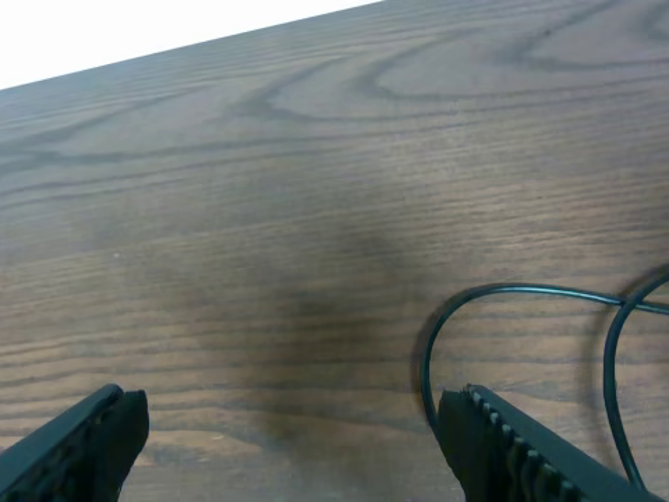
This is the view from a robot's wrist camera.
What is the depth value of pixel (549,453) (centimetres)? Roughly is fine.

Close to 7 centimetres.

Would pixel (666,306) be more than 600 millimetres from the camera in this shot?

no

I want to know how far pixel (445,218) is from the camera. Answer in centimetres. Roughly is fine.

Maybe 28 centimetres.

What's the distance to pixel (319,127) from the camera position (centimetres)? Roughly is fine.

Roughly 33 centimetres.

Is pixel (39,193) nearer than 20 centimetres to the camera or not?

no

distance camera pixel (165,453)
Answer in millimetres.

Its depth is about 233 millimetres.

